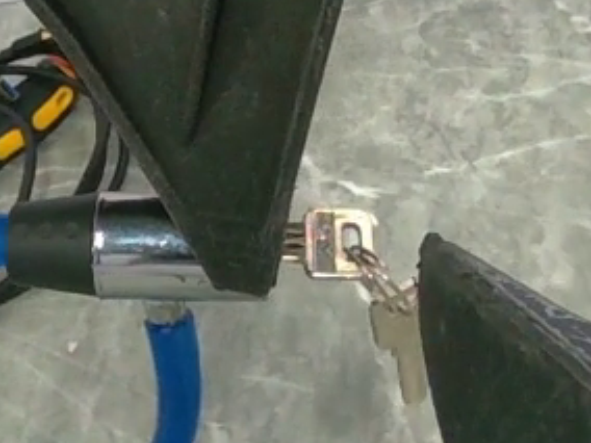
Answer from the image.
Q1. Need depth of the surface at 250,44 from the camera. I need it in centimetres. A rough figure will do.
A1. 18 centimetres

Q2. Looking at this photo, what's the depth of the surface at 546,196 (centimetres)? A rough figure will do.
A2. 36 centimetres

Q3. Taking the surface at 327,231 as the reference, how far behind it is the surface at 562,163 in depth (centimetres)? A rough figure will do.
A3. 15 centimetres

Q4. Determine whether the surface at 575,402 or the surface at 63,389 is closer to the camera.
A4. The surface at 575,402

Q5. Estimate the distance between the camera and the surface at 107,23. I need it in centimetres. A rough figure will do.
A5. 18 centimetres

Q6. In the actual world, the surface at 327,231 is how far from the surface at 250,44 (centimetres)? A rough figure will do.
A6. 6 centimetres

